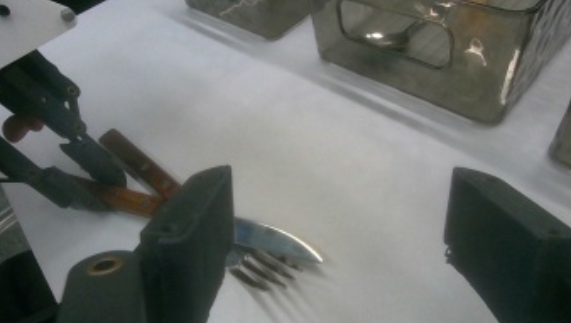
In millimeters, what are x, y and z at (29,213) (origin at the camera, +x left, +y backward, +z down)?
(176, -261, 36)

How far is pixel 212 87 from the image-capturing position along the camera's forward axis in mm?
312

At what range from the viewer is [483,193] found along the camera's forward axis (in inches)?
3.15

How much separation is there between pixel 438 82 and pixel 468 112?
0.03 meters

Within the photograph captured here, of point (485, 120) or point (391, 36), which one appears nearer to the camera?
point (485, 120)

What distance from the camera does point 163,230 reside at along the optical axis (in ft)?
0.23

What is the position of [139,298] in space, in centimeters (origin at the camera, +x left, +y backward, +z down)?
(2.3, -5.8, 2.1)

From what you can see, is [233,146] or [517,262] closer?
[517,262]

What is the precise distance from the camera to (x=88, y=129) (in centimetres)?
31.1

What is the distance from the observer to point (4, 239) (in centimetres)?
116.4

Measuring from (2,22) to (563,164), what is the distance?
28.4 centimetres

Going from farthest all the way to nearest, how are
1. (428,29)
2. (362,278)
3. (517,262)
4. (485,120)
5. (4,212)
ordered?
(4,212), (428,29), (485,120), (362,278), (517,262)

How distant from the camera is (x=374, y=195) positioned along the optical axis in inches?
8.21

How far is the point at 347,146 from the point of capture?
0.24m

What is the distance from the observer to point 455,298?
16.3 centimetres

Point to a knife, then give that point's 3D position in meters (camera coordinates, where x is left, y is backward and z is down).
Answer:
(277, 242), at (0.004, -0.201, 0.044)

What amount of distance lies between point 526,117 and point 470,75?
5.2 cm

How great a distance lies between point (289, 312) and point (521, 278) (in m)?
0.13
